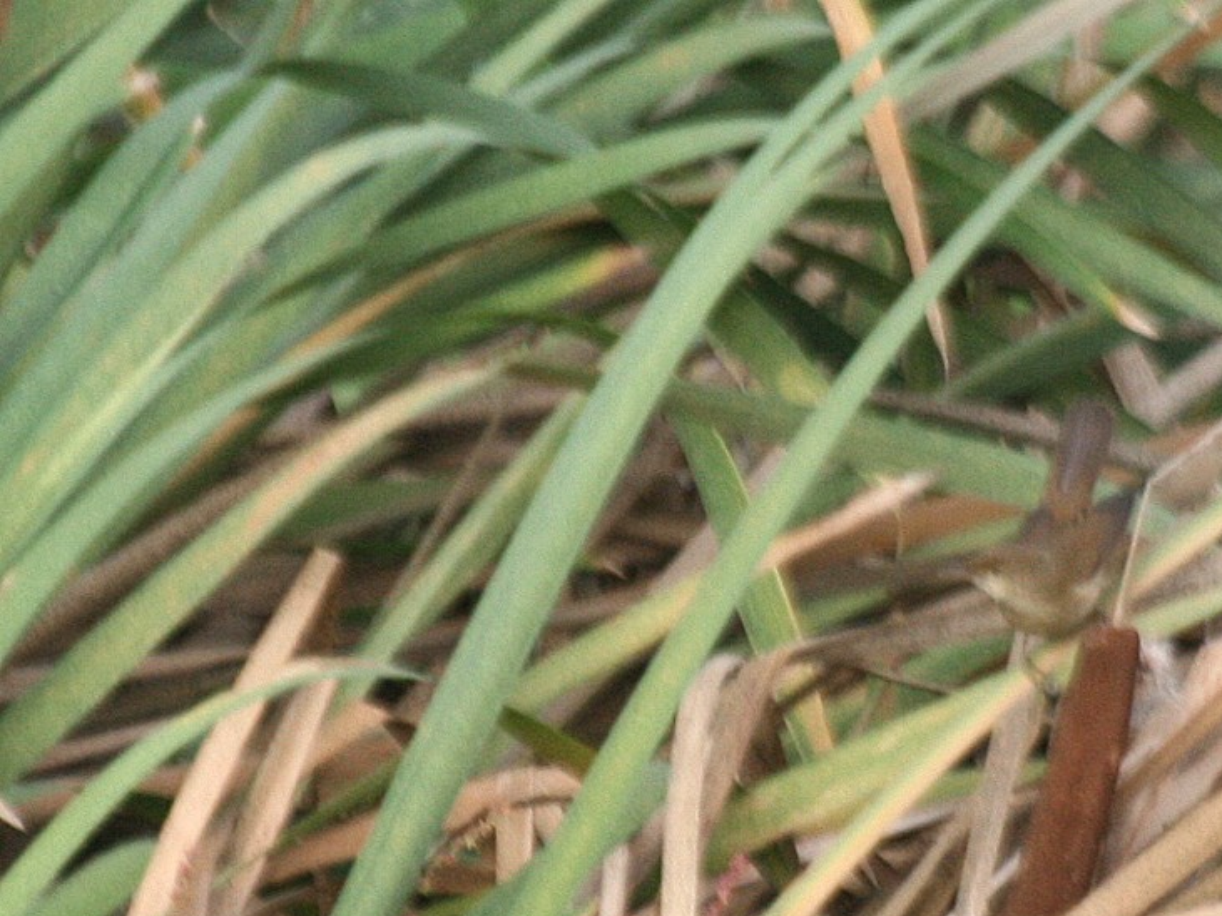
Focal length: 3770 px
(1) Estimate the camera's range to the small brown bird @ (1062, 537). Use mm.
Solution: about 1557mm
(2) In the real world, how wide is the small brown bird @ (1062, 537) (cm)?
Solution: about 4.3cm
